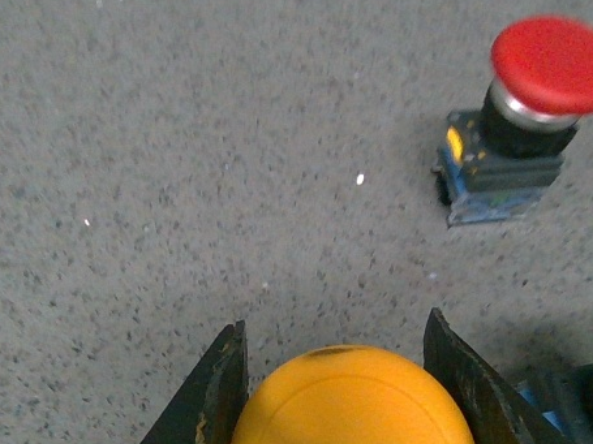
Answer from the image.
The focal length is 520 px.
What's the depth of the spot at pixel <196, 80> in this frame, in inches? 9.9 inches
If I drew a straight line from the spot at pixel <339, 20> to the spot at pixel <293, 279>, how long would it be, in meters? 0.153 meters
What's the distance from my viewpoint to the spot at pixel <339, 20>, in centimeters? 27.7 centimeters
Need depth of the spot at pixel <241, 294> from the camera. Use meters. 0.196 meters
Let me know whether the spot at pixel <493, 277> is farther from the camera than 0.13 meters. Yes
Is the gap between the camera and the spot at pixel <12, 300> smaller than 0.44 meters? Yes
